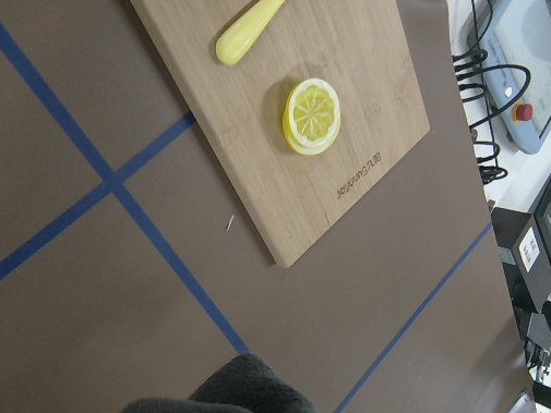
- Which has more distance from the camera: pixel (427,199) or pixel (82,377)?
1: pixel (427,199)
2: pixel (82,377)
- 1
- Camera-to-pixel (458,29) range?
1: 20 inches
2: 42 inches
3: 29 inches
- 3
- What's the spatial distance between pixel (452,85) and pixel (82,377)?
1: 14 inches
2: 20 inches
3: 6 inches
4: 9 inches
- 2
- distance from camera to pixel (344,113)?
1: 9 inches
2: 2 inches
3: 19 inches
4: 4 inches
- 3
- Range to pixel (3,207)?
1: 6 inches
2: 58 inches
3: 13 inches
4: 27 inches
- 3
- Distance, pixel (344,113) to pixel (3,207)?
1: 12 inches
2: 7 inches
- 1
- Please tell me the depth of pixel (452,85) as seen from the camera.
1: 51 inches
2: 24 inches
- 2
